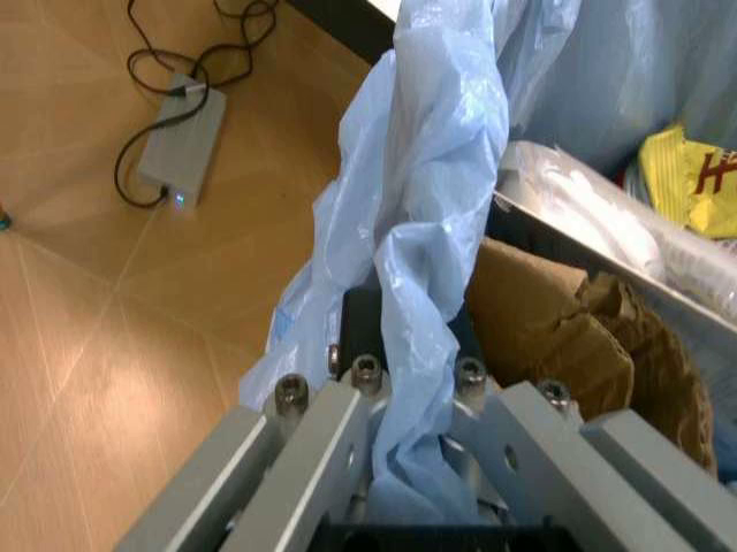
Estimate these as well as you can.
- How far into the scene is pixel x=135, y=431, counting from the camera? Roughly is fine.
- That's 30 inches.
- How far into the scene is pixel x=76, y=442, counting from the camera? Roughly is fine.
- That's 28 inches.
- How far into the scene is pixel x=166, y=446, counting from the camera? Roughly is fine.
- That's 31 inches.
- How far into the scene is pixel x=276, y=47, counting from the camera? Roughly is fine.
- That's 47 inches.
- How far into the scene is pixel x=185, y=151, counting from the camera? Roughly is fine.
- That's 37 inches.
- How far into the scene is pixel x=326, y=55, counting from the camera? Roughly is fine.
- That's 50 inches.
